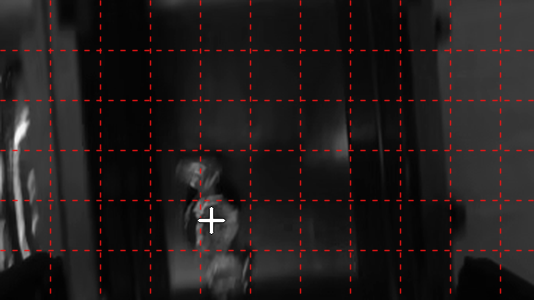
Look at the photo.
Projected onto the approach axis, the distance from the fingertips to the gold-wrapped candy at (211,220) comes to 0.073 meters.
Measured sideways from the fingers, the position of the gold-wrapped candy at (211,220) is 0.024 meters to the left.
